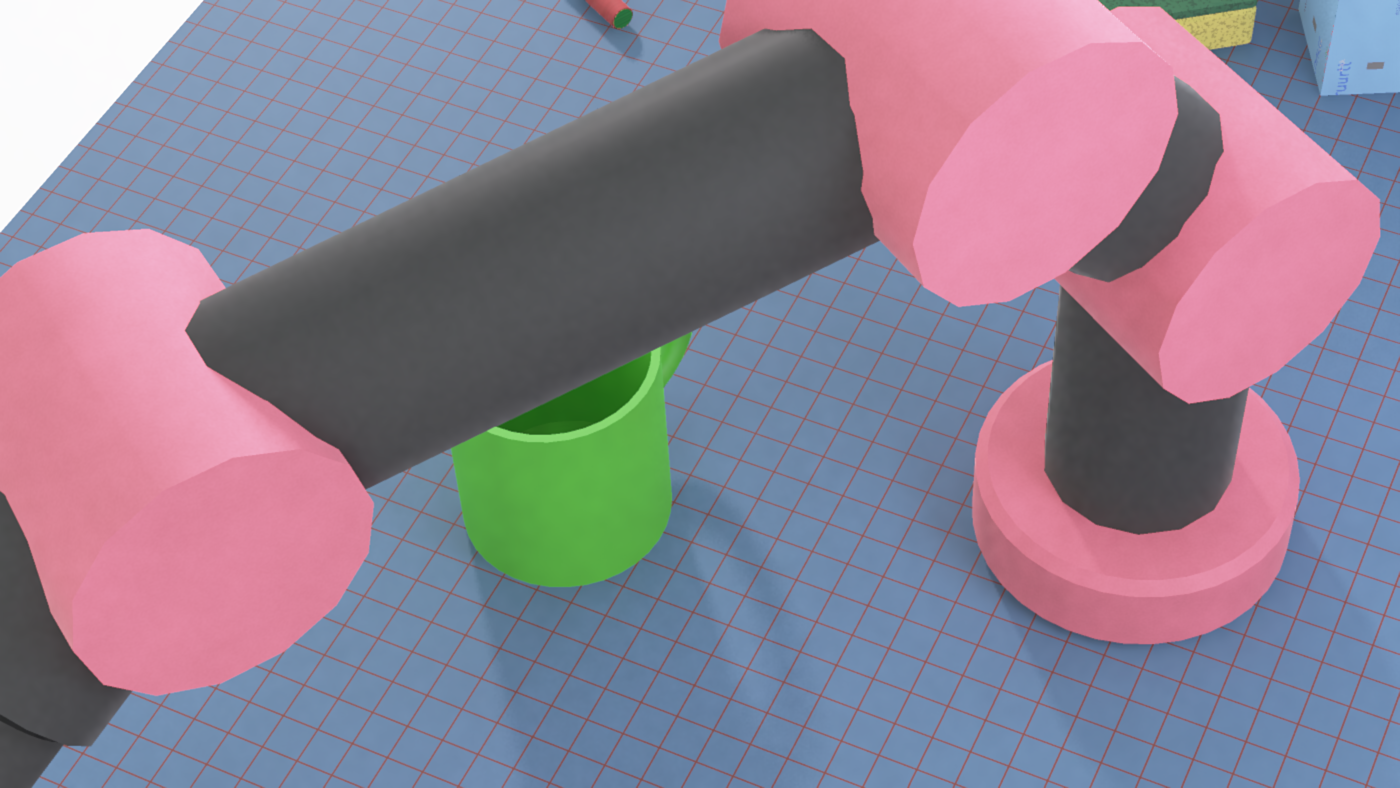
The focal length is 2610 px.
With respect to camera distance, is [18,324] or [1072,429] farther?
[1072,429]

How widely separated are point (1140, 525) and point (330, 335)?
1.061ft

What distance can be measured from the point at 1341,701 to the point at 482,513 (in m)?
0.295

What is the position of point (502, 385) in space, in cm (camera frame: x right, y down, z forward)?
(-5.0, -0.2, 66.6)

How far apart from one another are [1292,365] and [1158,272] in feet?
0.756

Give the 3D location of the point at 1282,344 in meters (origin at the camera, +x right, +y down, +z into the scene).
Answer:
(0.177, -0.015, 0.794)

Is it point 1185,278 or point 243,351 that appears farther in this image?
point 1185,278

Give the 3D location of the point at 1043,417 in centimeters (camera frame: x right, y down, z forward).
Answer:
(11.9, 0.8, 90.4)

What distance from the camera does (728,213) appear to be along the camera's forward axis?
2.162ft

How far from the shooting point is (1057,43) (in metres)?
0.637

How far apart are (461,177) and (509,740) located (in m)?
0.257

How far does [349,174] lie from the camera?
1044mm

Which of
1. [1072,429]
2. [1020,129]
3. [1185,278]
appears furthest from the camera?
[1072,429]

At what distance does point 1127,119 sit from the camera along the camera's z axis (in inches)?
26.29

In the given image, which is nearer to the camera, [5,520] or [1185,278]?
[5,520]

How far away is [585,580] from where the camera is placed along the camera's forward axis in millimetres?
907

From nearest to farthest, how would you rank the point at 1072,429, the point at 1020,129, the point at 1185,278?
the point at 1020,129 < the point at 1185,278 < the point at 1072,429

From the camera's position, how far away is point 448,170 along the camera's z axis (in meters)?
1.043

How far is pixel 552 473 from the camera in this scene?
2.821 ft

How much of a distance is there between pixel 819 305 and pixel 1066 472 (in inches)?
6.11

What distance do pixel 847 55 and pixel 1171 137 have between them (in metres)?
0.115

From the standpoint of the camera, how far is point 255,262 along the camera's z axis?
101.5 centimetres

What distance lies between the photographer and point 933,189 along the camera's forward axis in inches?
25.24
